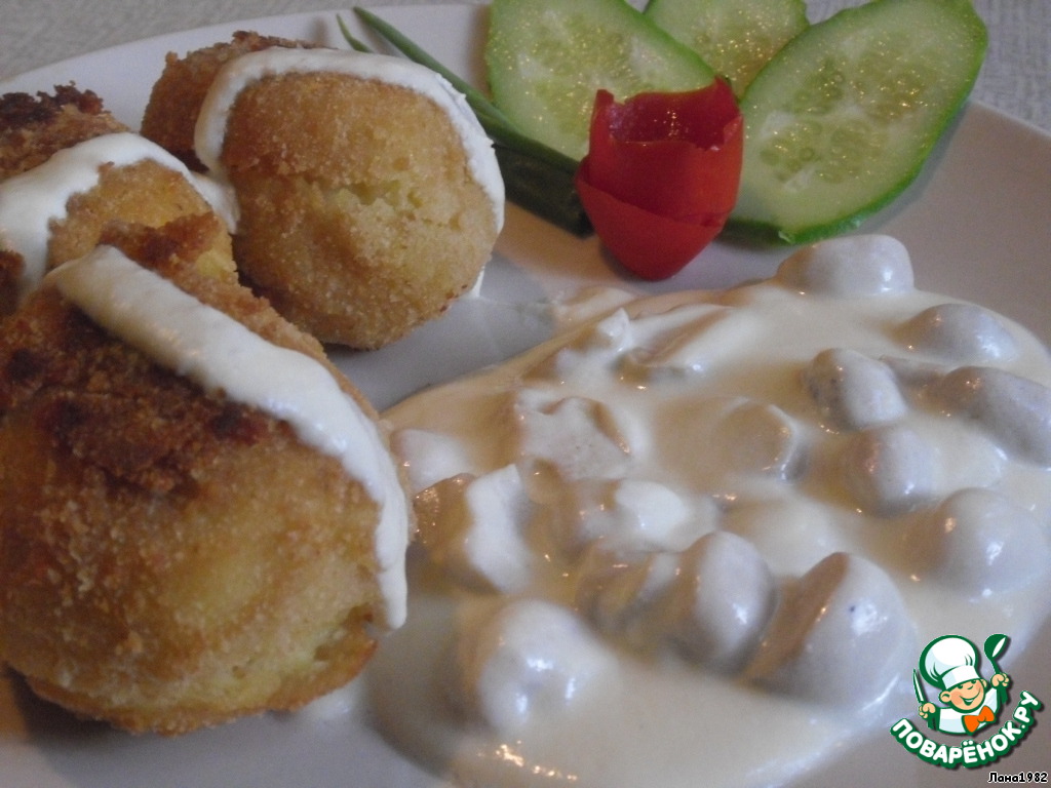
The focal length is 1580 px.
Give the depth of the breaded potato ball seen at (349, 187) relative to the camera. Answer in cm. 25.8cm
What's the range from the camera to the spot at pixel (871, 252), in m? 0.274m
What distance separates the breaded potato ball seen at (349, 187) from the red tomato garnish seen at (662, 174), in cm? 6.3cm
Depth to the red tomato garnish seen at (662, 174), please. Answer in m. 0.289m
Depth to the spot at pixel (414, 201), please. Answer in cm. 26.1cm
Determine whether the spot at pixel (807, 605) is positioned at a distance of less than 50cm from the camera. yes
